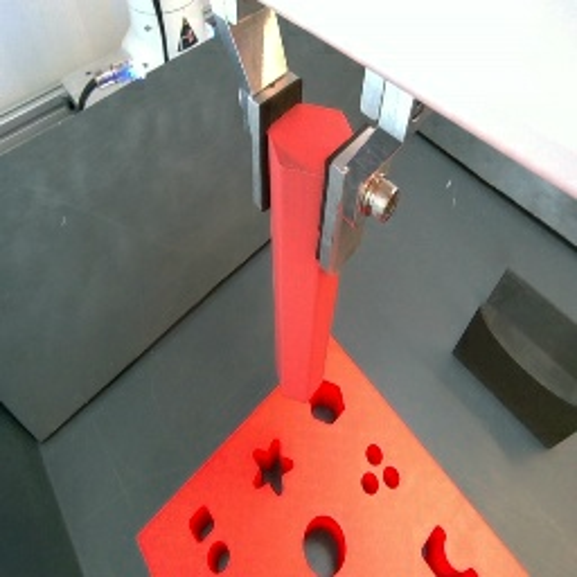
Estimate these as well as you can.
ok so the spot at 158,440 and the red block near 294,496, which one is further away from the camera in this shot the spot at 158,440
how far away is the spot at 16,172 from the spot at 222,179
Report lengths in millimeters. around 213 mm
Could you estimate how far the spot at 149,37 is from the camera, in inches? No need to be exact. around 20 in
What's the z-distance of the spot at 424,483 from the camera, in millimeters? around 304 mm
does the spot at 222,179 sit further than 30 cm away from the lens yep
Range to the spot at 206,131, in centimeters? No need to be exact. around 43 cm
